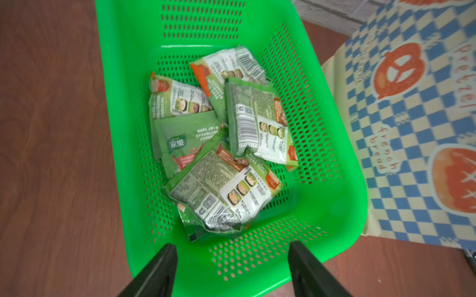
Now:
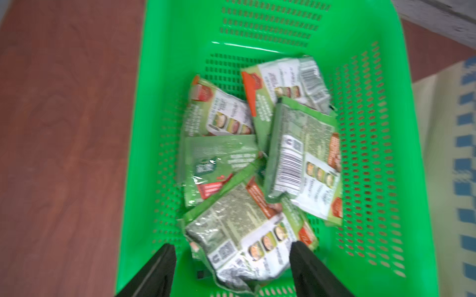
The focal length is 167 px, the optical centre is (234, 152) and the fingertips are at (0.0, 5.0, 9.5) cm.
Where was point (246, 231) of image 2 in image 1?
[222, 183]
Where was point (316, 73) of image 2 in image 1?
[250, 57]
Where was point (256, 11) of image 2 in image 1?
[190, 15]
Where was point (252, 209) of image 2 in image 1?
[224, 167]
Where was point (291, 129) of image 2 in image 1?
[241, 99]
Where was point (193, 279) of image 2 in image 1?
[188, 243]
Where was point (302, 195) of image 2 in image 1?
[261, 147]
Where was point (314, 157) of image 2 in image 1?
[264, 118]
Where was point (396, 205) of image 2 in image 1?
[328, 140]
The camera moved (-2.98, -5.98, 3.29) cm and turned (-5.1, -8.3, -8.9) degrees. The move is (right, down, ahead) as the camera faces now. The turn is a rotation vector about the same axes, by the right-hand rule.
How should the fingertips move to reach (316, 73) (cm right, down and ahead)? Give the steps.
Same point in image 1: (250, 57)
Lens distortion: small, but non-square pixels can throw off triangulation
Depth by eye ≈ 24.1 cm
Right of the camera ≈ 11.8 cm
Down from the camera ≈ -10.7 cm
From the fingertips = (right, down, depth) - fingertips = (11.8, -10.7, 24.1) - (0.0, 5.0, 9.5) = (11.8, -15.7, 14.6) cm
If I closed now, would that point be between the fingertips? no
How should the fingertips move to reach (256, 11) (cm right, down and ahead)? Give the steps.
Same point in image 1: (190, 15)
Lens distortion: small, but non-square pixels can throw off triangulation
Depth by eye ≈ 20.7 cm
Right of the camera ≈ 2.7 cm
Down from the camera ≈ -16.4 cm
From the fingertips = (right, down, depth) - fingertips = (2.7, -16.4, 20.7) - (0.0, 5.0, 9.5) = (2.7, -21.4, 11.2) cm
If I closed now, would that point be between the fingertips? no
